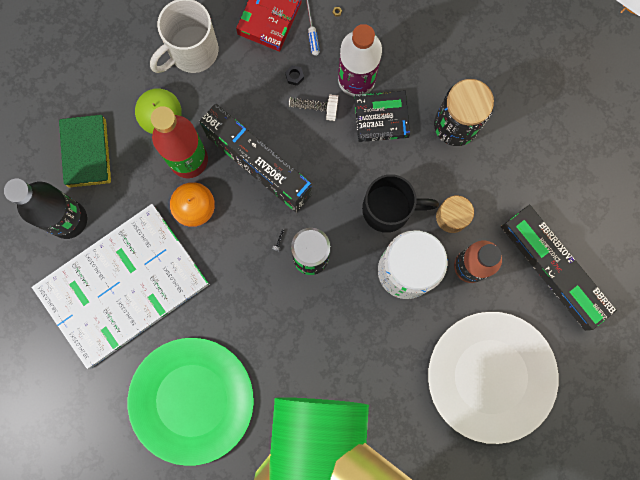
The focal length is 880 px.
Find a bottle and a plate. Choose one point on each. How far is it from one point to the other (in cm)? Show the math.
Bottle: pixel (478, 261), depth ≈ 119.1 cm
Plate: pixel (493, 377), depth ≈ 129.1 cm
Offset in the image plane ≈ 17.8 cm
Depth offset = 129.1 - 119.1 = 10.0 cm
Total distance = √(offset in the image plane² + depth offset²) = √(17.8² + 10.0²) = 20.4 cm
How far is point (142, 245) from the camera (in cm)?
129.5
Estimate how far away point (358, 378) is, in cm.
129.3
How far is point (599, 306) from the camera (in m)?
1.270
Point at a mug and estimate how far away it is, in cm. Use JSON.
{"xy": [184, 32], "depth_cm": 135.7}
